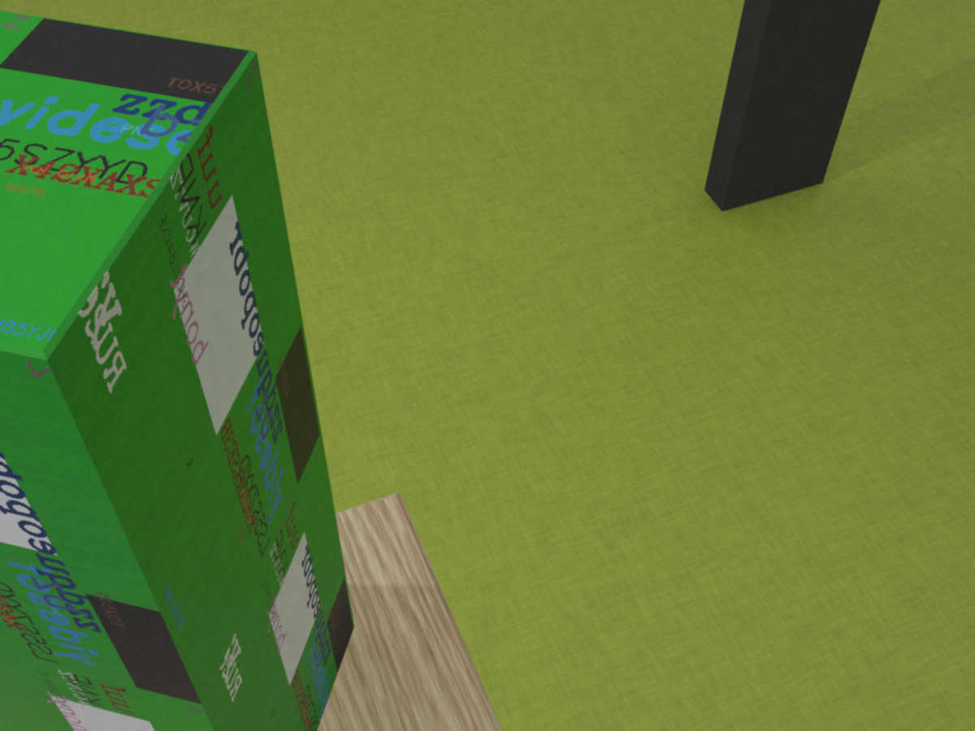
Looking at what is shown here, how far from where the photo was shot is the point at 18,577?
194mm

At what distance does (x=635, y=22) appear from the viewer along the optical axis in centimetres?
210.6

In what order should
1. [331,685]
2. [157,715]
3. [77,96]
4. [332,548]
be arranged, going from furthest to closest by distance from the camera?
1. [331,685]
2. [332,548]
3. [157,715]
4. [77,96]

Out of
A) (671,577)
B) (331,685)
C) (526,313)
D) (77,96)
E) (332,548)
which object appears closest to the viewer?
(77,96)

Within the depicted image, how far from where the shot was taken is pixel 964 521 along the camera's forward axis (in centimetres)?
137.2

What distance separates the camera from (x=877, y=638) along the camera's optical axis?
1266 millimetres

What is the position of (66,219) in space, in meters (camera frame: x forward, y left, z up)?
(0.155, 0.060, 0.021)

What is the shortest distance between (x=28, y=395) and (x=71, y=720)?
13.3cm

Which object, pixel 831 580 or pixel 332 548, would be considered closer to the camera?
pixel 332 548

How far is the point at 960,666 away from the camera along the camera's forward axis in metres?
1.245

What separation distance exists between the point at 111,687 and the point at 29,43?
128 millimetres

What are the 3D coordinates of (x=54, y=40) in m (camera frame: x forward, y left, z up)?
(0.185, 0.073, 0.055)

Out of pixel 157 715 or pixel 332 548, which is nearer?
pixel 157 715

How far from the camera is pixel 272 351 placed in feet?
0.723

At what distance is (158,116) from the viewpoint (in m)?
0.171

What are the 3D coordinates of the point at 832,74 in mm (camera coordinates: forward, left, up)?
(1612, -511, 432)

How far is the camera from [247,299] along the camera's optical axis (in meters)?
0.202

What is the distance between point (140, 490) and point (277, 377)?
0.057 meters

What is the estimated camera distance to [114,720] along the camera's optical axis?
241 millimetres

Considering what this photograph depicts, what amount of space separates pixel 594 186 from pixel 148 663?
163.3 cm

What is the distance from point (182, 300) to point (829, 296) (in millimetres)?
1561

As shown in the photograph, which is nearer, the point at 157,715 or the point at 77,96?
the point at 77,96

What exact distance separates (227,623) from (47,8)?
2179 mm
